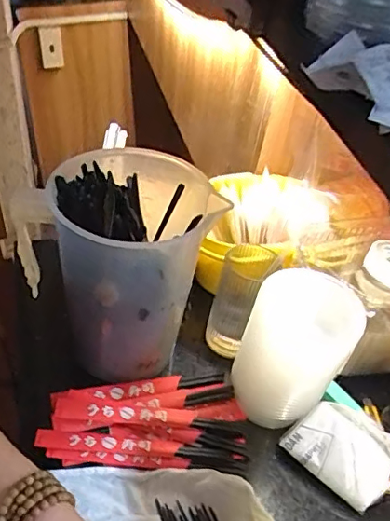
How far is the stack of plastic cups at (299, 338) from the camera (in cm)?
59.5
